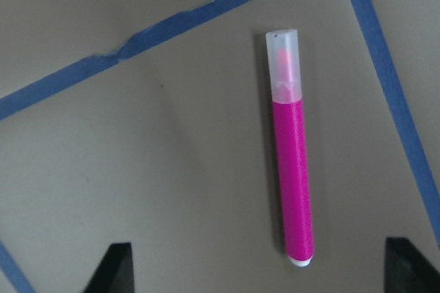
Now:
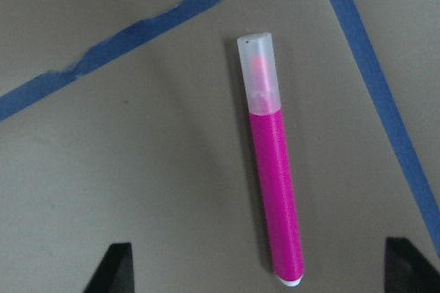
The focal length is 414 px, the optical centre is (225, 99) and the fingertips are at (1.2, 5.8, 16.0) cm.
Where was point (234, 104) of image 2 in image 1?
[259, 93]
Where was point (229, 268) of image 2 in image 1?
[243, 246]
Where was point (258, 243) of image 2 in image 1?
[272, 223]
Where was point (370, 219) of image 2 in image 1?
[378, 208]
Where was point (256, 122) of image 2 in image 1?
[278, 110]
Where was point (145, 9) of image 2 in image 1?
[185, 2]
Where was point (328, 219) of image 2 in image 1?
[338, 205]
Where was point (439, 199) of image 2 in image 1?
out of view
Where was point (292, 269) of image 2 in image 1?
[303, 248]
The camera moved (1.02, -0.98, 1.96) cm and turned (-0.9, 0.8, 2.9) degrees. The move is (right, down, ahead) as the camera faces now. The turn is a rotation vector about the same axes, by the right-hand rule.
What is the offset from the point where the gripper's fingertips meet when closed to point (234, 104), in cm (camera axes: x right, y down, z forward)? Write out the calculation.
Match in image 1: (259, 93)
Lens distortion: small
Corrected for the turn = (259, 93) rotated by (0.9, -0.8, -2.9) degrees = (253, 85)
Parallax in x = 253 - 234 = 19 px
Pixels from centre = 253 - 225 = 28 px
Depth = (focal length * move right - pixels from centre * move ahead) / parallax = (414 * 1.02 - 28 * 1.96) / 19 = (422.28 - 54.88) / 19 = 367.4 / 19 = 19.3 cm
Right of the camera = (x - centre x) * depth / focal length = (234 - 225) * 19.3 / 414 = 0.4 cm
Down from the camera = (y - centre y) * depth / focal length = (104 - 99) * 19.3 / 414 = 0.2 cm
Offset = (right, down, depth) - fingertips = (0.4, 0.2, 19.3) - (1.2, 5.8, 16.0) = (-0.8, -5.6, 3.3) cm
Is that point where the fingertips would close? no
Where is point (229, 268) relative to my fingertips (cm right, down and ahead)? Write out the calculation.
Match in image 1: (243, 246)
Lens distortion: small
Corrected for the turn = (243, 246) rotated by (0.9, -0.8, -2.9) degrees = (244, 238)
Parallax in y = 238 - 268 = -30 px
Pixels from centre = 238 - 99 = 139 px
Depth = (focal length * move down - pixels from centre * move ahead) / parallax = (414 * (-0.98) - 139 * 1.96) / (-30) = (-405.72 - 272.44) / (-30) = -678.16 / (-30) = 22.6 cm
Right of the camera = (x - centre x) * depth / focal length = (229 - 225) * 22.6 / 414 = 0.2 cm
Down from the camera = (y - centre y) * depth / focal length = (268 - 99) * 22.6 / 414 = 9.2 cm
Offset = (right, down, depth) - fingertips = (0.2, 9.2, 22.6) - (1.2, 5.8, 16.0) = (-1.0, 3.4, 6.6) cm
Is that point where the fingertips would close? no
